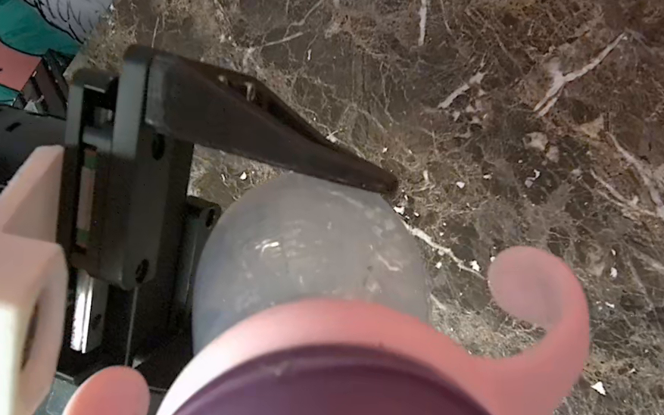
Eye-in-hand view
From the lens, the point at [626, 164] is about 14 in away.
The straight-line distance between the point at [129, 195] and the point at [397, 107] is 12 in.
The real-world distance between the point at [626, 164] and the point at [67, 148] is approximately 13 in.
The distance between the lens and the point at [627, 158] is 14 in.
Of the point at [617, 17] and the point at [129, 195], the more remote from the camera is the point at [617, 17].
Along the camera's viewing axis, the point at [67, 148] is 6 in out.
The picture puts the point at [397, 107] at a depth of 17 in.
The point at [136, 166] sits 6 in from the camera.
